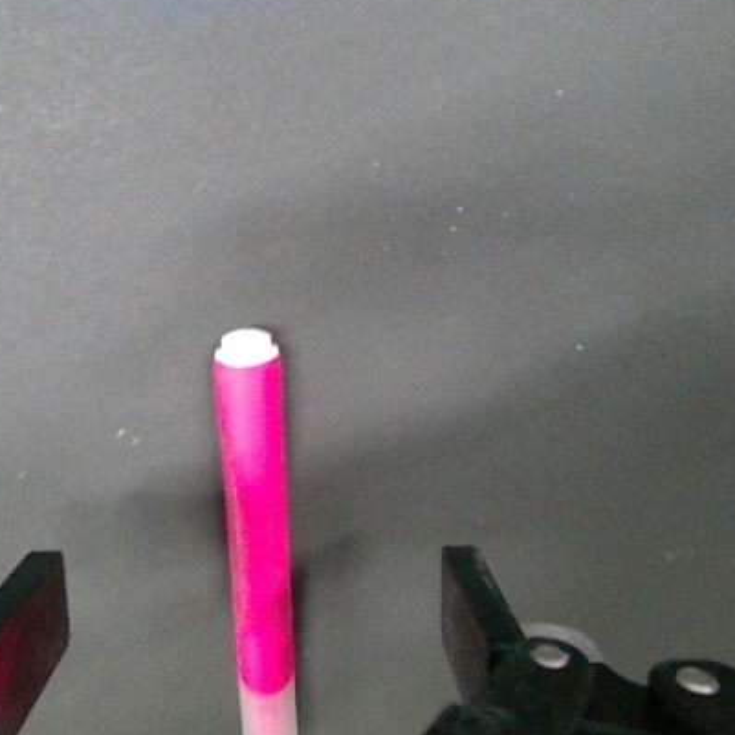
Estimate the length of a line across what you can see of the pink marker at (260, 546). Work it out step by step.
Real size ~ 1.5 cm
Edge pixels: (230, 548), (289, 545)
Apparent size = sqrt((289 - 230)**2 + (548 - 545)**2) = 59 px
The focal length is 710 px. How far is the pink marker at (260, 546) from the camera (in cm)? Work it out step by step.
Depth = focal length * real size / apparent size = 710 * 1.5 / 59 = 18.1 cm
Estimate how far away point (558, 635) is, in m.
0.20
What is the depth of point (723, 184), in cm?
17.4
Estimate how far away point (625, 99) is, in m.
0.17
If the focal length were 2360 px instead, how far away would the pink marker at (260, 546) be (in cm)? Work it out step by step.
Depth = focal length * real size / apparent size = 2360 * 1.5 / 59 = 60.0 cm
